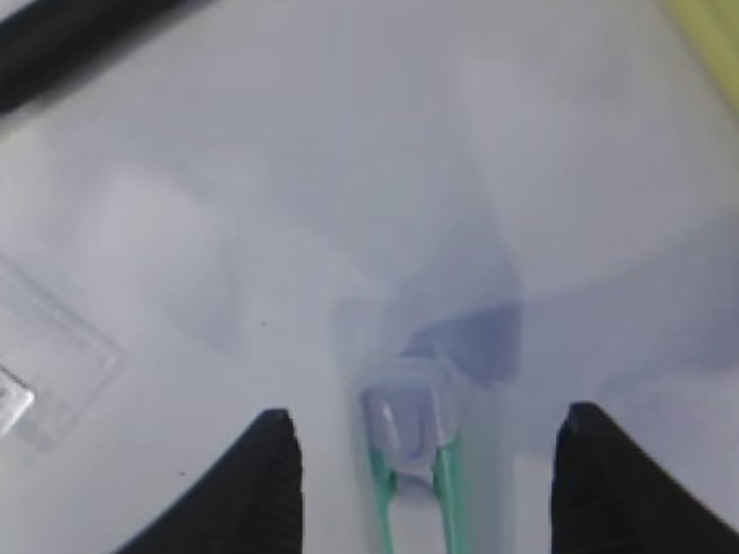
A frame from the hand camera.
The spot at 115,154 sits 13.5cm from the camera.
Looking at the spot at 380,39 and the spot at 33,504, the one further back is the spot at 33,504.
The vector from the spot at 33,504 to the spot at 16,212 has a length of 6.1cm.
